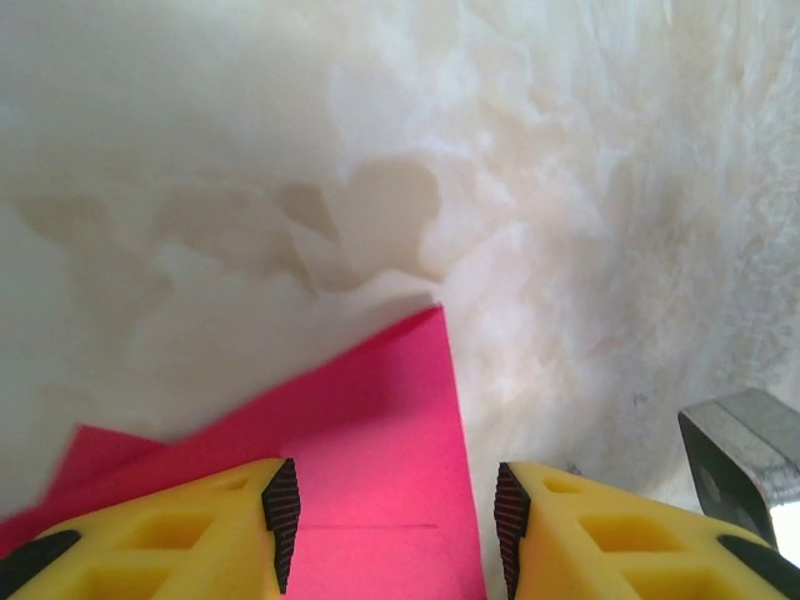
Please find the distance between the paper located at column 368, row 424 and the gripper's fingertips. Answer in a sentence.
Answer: The Euclidean distance from the gripper fingertips to the paper located at column 368, row 424 is 16 mm.
